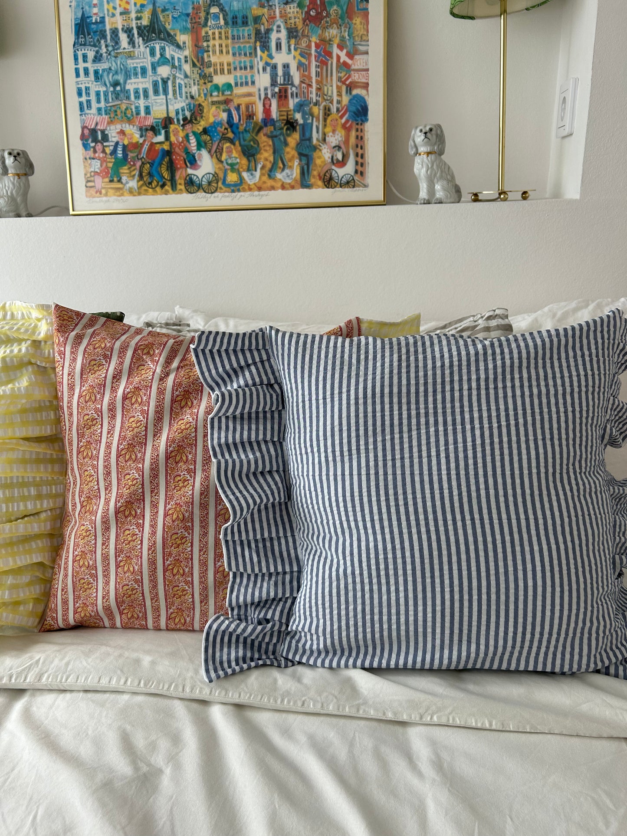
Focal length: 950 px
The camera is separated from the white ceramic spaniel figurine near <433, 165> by 1.8 m.
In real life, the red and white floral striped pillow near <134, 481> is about 0.5 m long.
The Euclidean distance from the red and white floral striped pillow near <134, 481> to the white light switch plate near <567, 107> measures 1.1 m.
